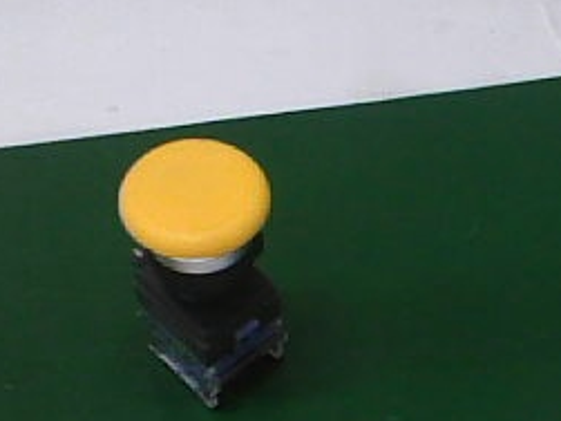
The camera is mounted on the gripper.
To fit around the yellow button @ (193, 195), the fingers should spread 1.5 in.
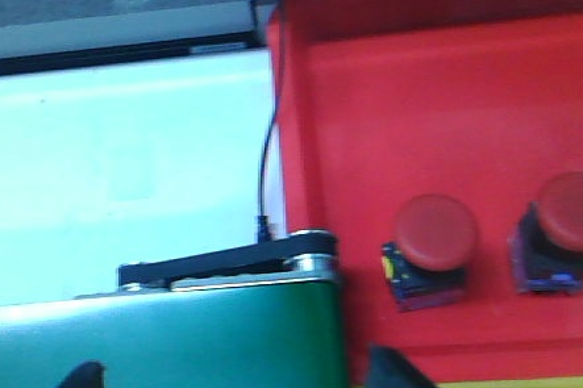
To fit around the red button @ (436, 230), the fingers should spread 1.4 in.
